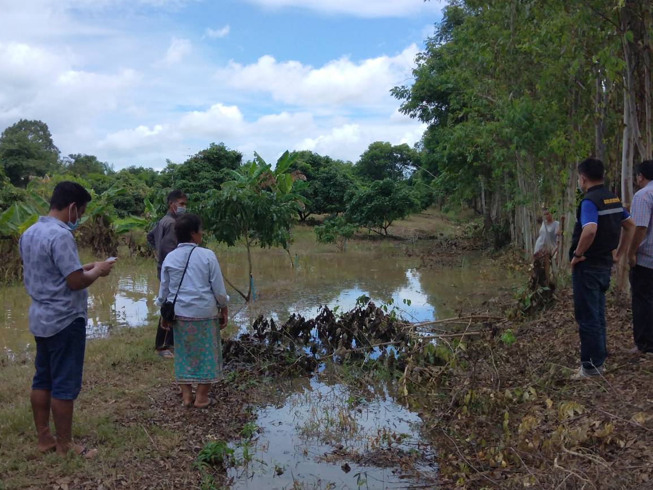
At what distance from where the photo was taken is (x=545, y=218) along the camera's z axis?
11492 millimetres

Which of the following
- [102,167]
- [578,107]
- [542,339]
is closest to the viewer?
[542,339]

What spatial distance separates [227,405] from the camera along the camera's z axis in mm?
5882

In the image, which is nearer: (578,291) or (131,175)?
(578,291)

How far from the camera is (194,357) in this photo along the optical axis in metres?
5.51

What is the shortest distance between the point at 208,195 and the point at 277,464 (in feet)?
17.9

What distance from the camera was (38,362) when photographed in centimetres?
431

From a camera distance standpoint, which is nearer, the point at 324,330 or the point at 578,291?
the point at 578,291

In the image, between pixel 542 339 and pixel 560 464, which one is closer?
pixel 560 464

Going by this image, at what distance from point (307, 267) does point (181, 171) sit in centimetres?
1754

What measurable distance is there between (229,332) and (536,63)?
23.6 feet

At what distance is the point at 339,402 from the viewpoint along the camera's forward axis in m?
6.28

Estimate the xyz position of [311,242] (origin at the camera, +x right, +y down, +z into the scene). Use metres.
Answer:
(-0.69, -0.10, 28.09)

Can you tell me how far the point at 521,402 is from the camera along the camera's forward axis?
209 inches

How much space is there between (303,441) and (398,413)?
1.21 m

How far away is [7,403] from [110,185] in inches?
1067

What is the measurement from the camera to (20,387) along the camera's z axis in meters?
6.05

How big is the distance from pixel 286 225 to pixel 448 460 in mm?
5492

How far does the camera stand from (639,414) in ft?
13.8

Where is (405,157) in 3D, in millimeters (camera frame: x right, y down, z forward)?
(6608, -7248, 50839)

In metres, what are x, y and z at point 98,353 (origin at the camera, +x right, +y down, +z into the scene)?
(-2.86, 1.37, 7.54)

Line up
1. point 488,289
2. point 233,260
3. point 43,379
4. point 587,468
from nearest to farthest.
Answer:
point 587,468 → point 43,379 → point 488,289 → point 233,260

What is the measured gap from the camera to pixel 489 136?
1437cm
